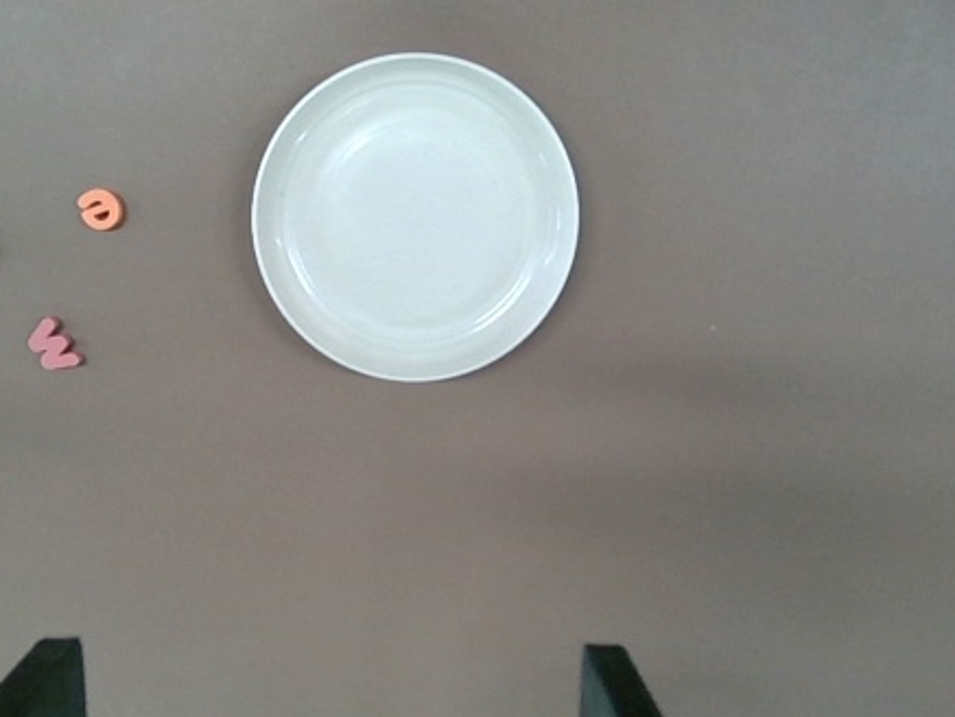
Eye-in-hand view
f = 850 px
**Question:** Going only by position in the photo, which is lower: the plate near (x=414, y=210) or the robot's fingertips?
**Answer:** the robot's fingertips

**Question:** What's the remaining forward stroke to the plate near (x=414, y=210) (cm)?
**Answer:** 38.3

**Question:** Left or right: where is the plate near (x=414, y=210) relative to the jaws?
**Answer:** right

